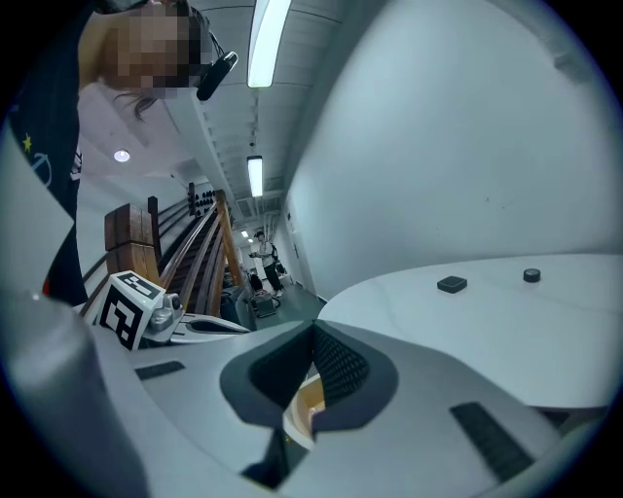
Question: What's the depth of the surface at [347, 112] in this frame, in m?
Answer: 0.83 metres

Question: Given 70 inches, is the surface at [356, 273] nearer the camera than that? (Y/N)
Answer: Y

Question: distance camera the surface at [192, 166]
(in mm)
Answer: 3409 millimetres

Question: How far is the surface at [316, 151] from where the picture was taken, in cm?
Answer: 139 centimetres

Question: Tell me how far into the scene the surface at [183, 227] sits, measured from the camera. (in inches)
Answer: 118 inches

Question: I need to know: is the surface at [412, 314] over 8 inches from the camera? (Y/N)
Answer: Y

